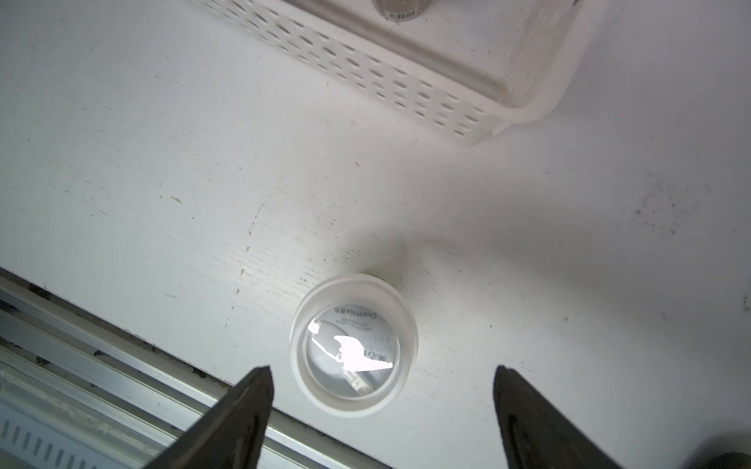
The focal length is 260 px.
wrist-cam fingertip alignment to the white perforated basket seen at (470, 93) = right 4.1 cm, then up 8.7 cm
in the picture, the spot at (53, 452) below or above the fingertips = below
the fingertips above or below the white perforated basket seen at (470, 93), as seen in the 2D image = below
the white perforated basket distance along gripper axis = 7.3 cm
